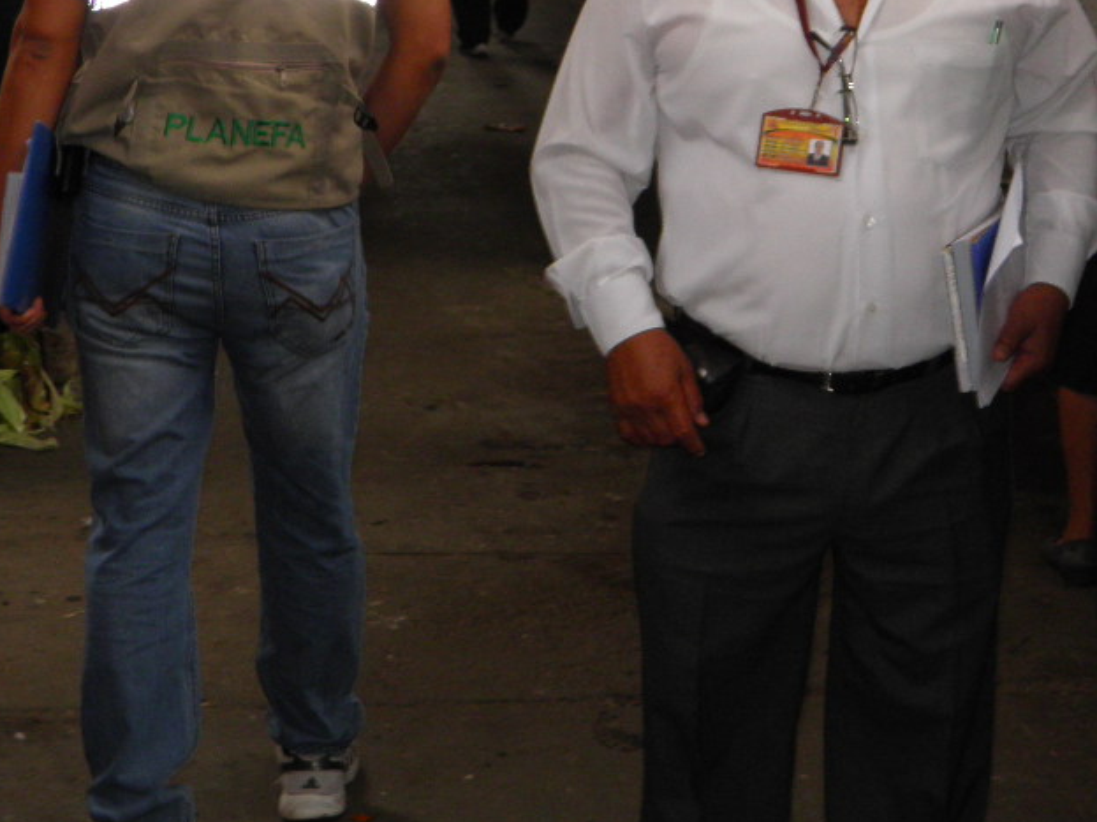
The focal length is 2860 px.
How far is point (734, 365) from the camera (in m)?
2.890
